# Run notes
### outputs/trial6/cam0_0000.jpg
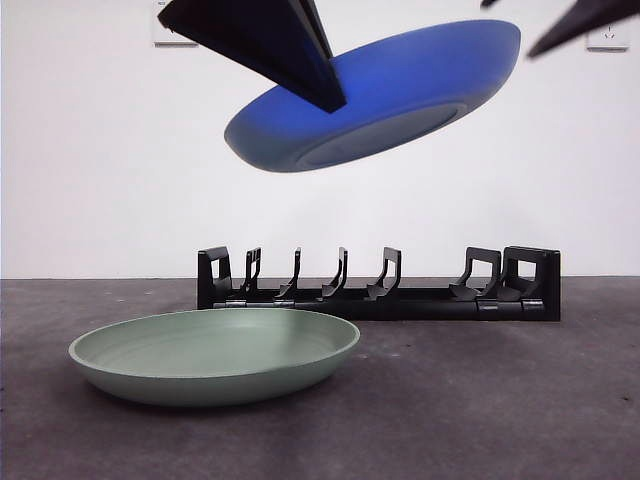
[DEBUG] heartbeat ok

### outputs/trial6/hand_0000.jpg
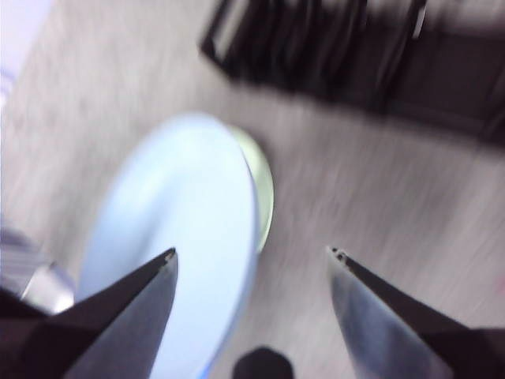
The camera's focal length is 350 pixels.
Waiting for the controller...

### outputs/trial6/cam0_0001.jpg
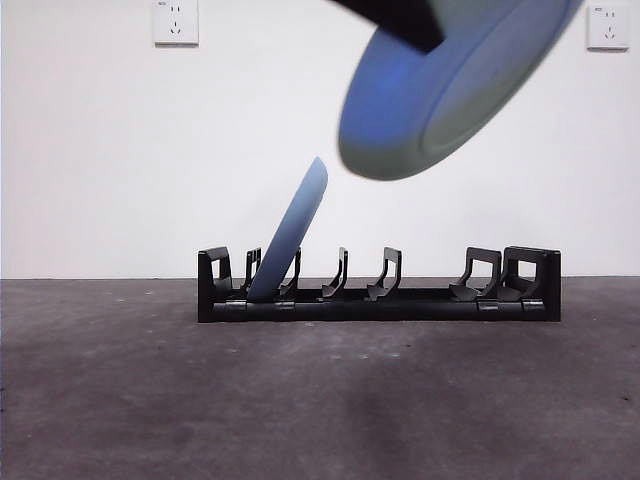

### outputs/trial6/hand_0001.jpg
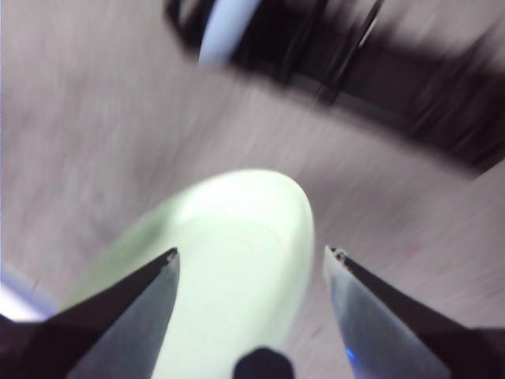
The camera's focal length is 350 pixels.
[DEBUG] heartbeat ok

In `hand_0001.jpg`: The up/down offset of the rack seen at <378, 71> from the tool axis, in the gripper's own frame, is 4.8 cm up.
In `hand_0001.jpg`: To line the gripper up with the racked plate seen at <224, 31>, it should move 3.2 cm to the left and 8.8 cm up.
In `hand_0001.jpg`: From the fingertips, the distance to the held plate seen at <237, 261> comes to 15.8 cm.
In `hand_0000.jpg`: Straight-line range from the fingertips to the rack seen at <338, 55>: 32.5 cm.
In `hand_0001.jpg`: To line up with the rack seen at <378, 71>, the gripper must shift right.
